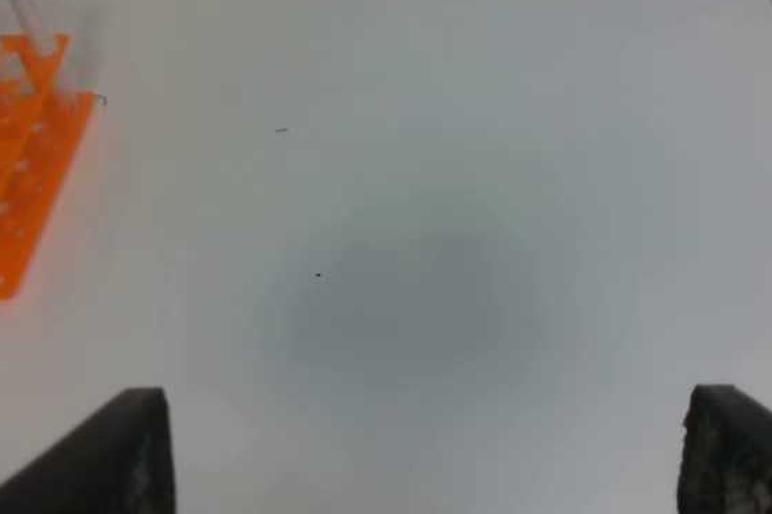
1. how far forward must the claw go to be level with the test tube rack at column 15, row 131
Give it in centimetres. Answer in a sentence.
The fingertips would draw even with the test tube rack at column 15, row 131 after a forward move of 37.2 centimetres.
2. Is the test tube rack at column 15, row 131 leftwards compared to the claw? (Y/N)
Y
